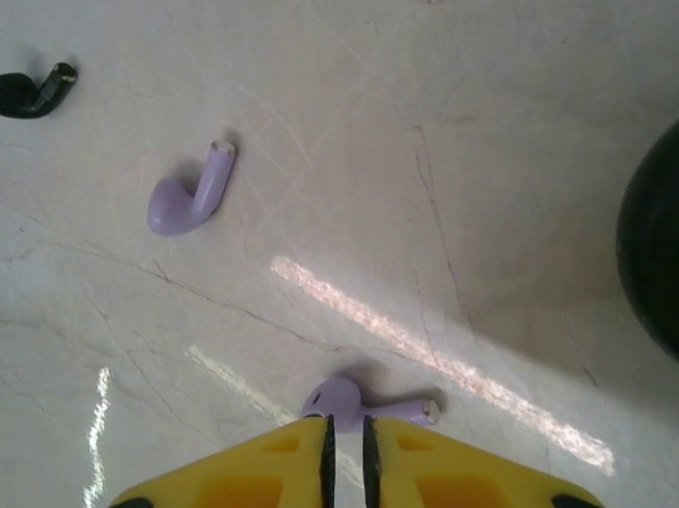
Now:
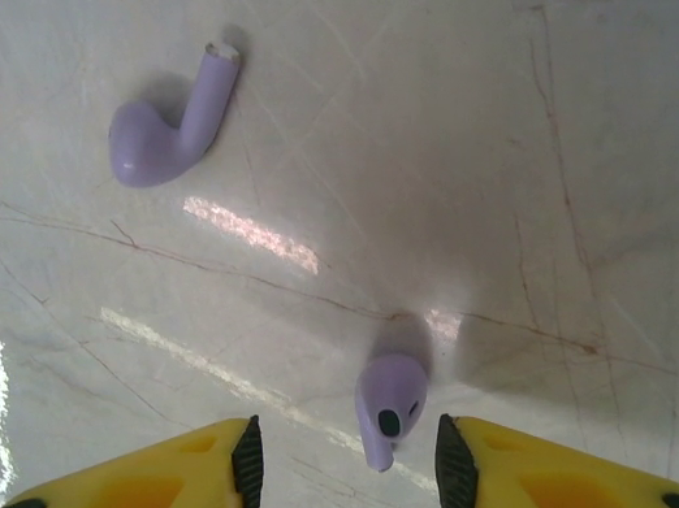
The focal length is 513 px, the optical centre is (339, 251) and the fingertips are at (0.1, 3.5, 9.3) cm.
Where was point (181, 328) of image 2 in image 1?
[194, 345]
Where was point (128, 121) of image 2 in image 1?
[160, 191]
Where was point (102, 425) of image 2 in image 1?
[136, 423]
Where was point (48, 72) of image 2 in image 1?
[122, 153]
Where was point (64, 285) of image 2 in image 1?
[120, 305]
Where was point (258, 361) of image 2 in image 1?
[244, 378]
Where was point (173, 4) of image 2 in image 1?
[198, 114]
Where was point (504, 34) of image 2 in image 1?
[398, 144]
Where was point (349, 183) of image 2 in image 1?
[304, 243]
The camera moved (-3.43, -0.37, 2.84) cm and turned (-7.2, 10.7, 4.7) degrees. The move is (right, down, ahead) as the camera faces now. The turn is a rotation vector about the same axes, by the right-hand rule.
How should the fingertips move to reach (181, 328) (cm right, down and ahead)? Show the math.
Match in image 1: (194, 345)
Lens distortion: small
Without the rotation = (194, 345) rotated by (7.2, -10.7, -4.7) degrees = (93, 300)
Shift in x = 93 - 181 = -88 px
Pixels from centre = 93 - 339 = -246 px
Depth = (focal length * move right - pixels from centre * move ahead) / shift = (513 * (-3.43) - (-246) * 2.84) / (-88) = (-1759.59 - (-698.64)) / (-88) = -1060.95 / (-88) = 12.1 cm
Right of the camera = (x - centre x) * depth / focal length = (181 - 339) * 12.1 / 513 = -3.7 cm
Down from the camera = (y - centre y) * depth / focal length = (328 - 251) * 12.1 / 513 = 1.8 cm
Offset = (right, down, depth) - fingertips = (-3.7, 1.8, 12.1) - (0.1, 3.5, 9.3) = (-3.8, -1.7, 2.8) cm
Would closing now pinch that exact spot? no
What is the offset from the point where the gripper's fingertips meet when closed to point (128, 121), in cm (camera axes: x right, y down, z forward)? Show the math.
Match in image 1: (160, 191)
Lens distortion: small
Without the rotation = (160, 191) rotated by (7.2, -10.7, -4.7) degrees = (30, 137)
Shift in x = 30 - 128 = -98 px
Pixels from centre = 30 - 339 = -309 px
Depth = (focal length * move right - pixels from centre * move ahead) / shift = (513 * (-3.43) - (-309) * 2.84) / (-98) = (-1759.59 - (-877.56)) / (-98) = -882.03 / (-98) = 9.0 cm
Right of the camera = (x - centre x) * depth / focal length = (128 - 339) * 9.0 / 513 = -3.7 cm
Down from the camera = (y - centre y) * depth / focal length = (121 - 251) * 9.0 / 513 = -2.3 cm
Offset = (right, down, depth) - fingertips = (-3.7, -2.3, 9.0) - (0.1, 3.5, 9.3) = (-3.8, -5.8, -0.3) cm
Would closing now pinch that exact spot? no
